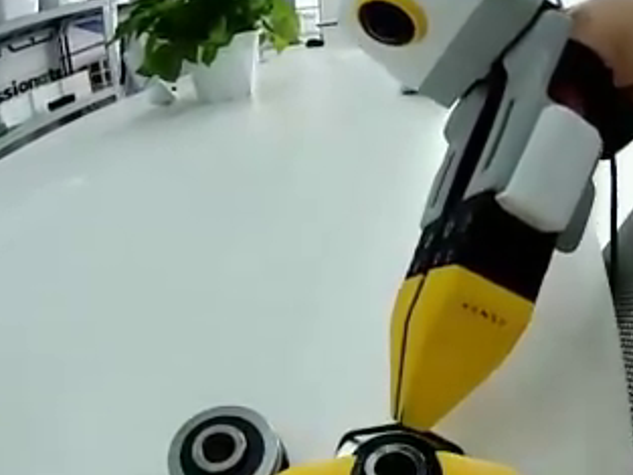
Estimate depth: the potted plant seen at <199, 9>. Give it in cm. 67.7 centimetres
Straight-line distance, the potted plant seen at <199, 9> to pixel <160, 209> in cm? 49.9 centimetres
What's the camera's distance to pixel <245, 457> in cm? 12.8 centimetres
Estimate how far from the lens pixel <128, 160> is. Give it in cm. 53.7 centimetres
